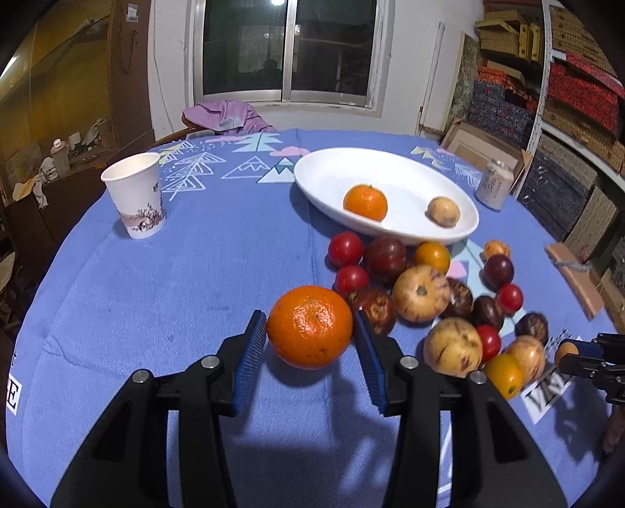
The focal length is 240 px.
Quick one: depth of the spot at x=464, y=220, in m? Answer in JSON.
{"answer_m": 0.268}
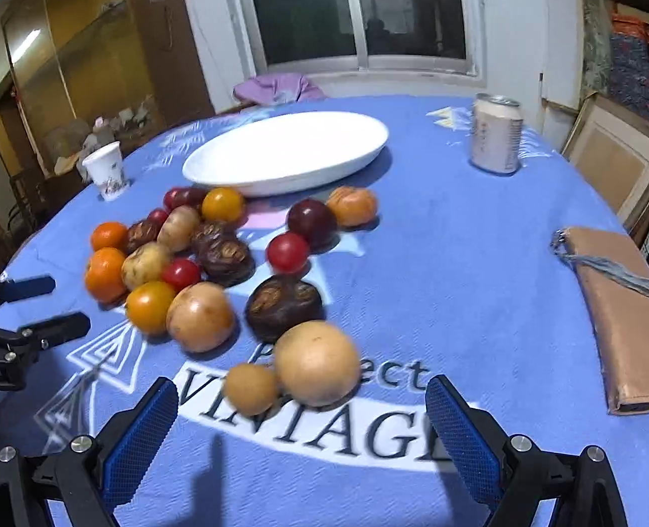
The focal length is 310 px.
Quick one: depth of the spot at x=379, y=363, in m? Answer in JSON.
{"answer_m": 0.159}
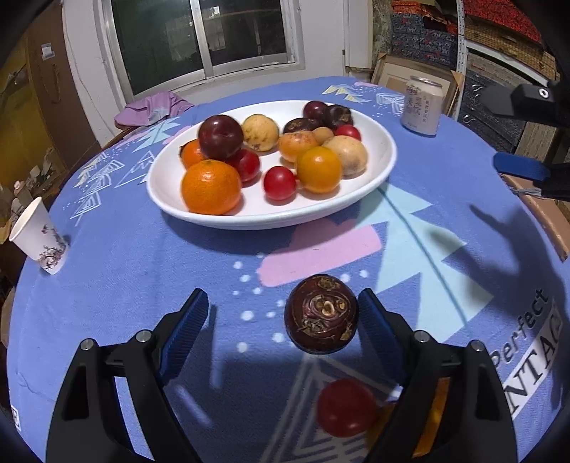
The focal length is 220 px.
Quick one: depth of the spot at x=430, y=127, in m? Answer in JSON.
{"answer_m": 0.249}
